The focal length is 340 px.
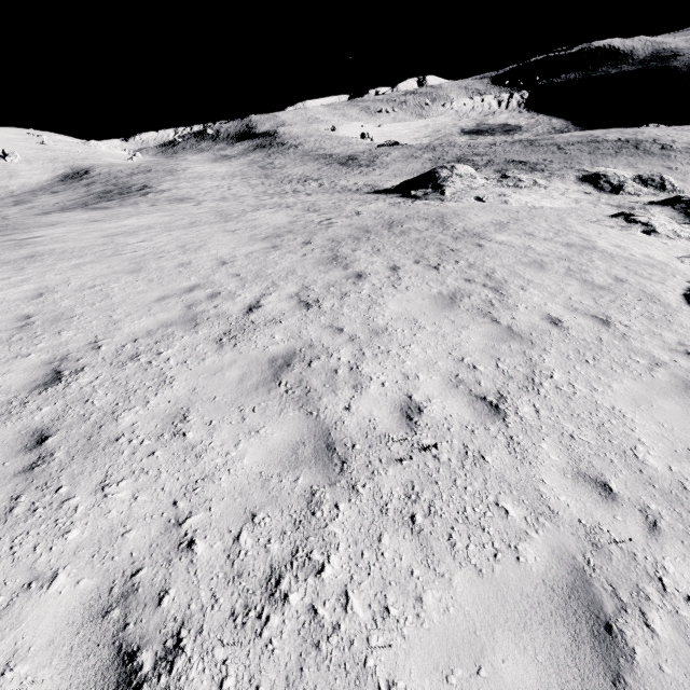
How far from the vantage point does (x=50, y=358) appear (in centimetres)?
522

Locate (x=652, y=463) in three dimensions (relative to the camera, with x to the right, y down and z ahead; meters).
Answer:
(3.34, 1.28, 3.74)

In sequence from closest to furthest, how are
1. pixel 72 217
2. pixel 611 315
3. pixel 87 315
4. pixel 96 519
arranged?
pixel 96 519, pixel 87 315, pixel 611 315, pixel 72 217

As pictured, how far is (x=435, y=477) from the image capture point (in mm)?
3477

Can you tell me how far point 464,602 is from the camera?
255cm

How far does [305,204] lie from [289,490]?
76.9ft

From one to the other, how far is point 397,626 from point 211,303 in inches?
251

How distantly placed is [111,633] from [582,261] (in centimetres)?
1264

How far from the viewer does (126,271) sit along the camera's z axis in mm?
9148

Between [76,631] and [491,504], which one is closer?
[76,631]

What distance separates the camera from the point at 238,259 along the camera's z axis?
10.2m

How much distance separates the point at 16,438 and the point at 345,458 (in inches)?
142

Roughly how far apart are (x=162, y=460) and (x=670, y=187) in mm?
37821

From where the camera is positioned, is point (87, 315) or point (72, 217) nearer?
point (87, 315)

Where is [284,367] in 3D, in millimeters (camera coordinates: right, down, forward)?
(-888, 322, 5027)

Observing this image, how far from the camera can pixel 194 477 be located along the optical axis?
3.37m

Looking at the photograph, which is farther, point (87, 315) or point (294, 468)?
point (87, 315)

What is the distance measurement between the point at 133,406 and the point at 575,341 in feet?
22.6

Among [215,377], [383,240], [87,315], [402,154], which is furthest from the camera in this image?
[402,154]

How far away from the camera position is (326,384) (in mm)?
4688

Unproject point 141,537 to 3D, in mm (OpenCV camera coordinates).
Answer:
(-1684, 1595, 2859)

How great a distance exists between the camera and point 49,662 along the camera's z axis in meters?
2.18

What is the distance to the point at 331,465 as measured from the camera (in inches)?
140
